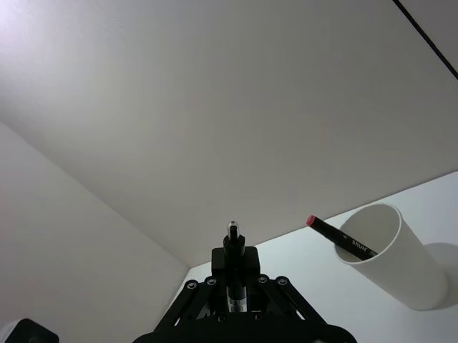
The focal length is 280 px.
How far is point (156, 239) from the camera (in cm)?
101.5
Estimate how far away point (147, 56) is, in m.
0.522
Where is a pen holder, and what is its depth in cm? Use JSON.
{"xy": [390, 257], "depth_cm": 29.2}
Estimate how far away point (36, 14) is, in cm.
56.1
